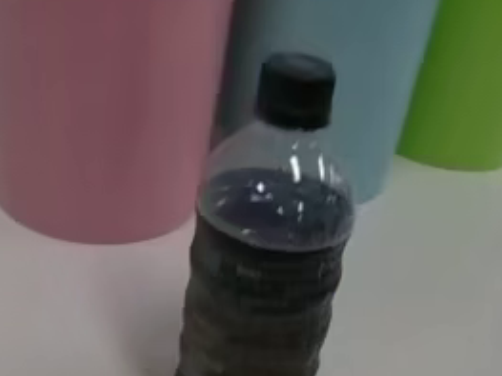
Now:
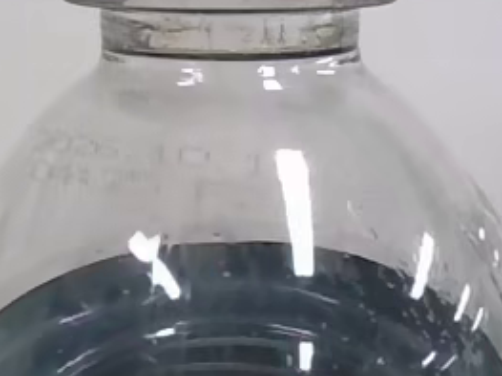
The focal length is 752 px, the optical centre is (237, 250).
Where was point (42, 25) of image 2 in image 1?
out of view
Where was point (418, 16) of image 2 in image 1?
out of view
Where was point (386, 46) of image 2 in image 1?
out of view
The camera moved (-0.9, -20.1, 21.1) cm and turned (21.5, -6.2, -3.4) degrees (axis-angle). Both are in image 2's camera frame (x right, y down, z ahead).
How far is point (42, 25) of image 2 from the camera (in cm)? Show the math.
Same point in image 1: out of view, so can't triangulate
Depth by eye ≈ 30.5 cm
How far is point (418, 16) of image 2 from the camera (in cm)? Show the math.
Same point in image 1: out of view, so can't triangulate
Depth by eye ≈ 35.9 cm
